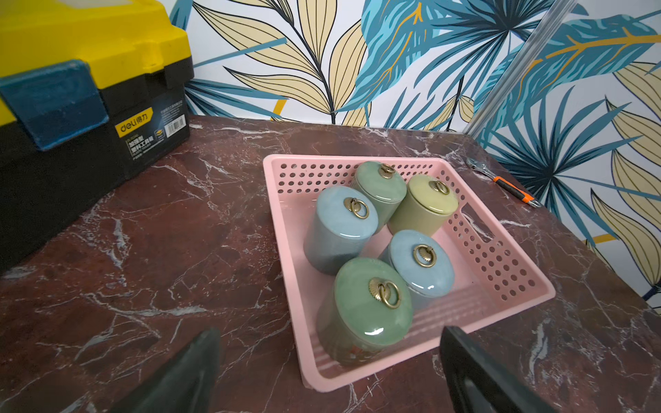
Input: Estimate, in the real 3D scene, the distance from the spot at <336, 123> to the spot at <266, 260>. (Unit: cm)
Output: ~43 cm
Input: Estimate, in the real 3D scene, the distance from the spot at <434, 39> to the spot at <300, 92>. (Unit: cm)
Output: ~35 cm
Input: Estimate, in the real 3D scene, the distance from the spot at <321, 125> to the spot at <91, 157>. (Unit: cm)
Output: ~42 cm
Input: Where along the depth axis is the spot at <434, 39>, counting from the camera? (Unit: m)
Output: Depth: 0.56 m.
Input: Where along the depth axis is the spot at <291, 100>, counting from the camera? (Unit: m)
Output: 0.54 m from the camera.
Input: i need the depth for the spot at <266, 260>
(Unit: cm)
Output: About 31 cm.
